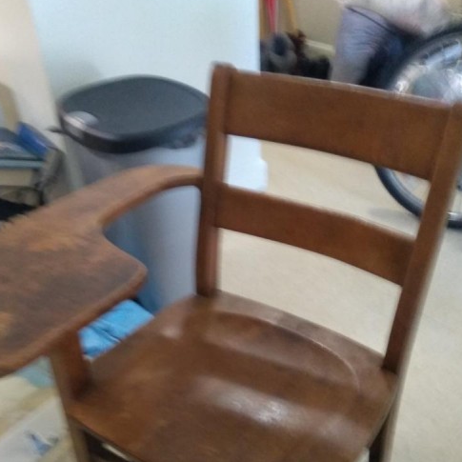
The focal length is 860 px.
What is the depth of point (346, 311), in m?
2.372
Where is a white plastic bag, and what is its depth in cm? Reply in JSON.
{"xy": [400, 2], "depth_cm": 265.6}
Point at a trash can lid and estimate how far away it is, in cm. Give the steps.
Location: (133, 113)
Edges: (61, 117), (206, 110)
Size in the image = √((206 − 61)² + (117 − 110)²) = 145 px
Actual size ≈ 34.5 cm
Depth = focal length × actual size ÷ size in the image = 860 × 34.5 ÷ 145 = 204.6 cm
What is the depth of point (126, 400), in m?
1.593
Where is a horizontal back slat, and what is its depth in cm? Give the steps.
Location: (337, 120)
Edges: (229, 99), (438, 139)
Size in the image = √((438 − 229)² + (139 − 99)²) = 213 px
Actual size ≈ 37.8 cm
Depth = focal length × actual size ÷ size in the image = 860 × 37.8 ÷ 213 = 152.6 cm
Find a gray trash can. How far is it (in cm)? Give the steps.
Location: (145, 141)
Edges: (120, 78), (177, 299)
Size in the image = √((177 − 120)² + (299 − 78)²) = 228 px
Actual size ≈ 55.8 cm
Depth = focal length × actual size ÷ size in the image = 860 × 55.8 ÷ 228 = 210.5 cm
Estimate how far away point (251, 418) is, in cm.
155.2
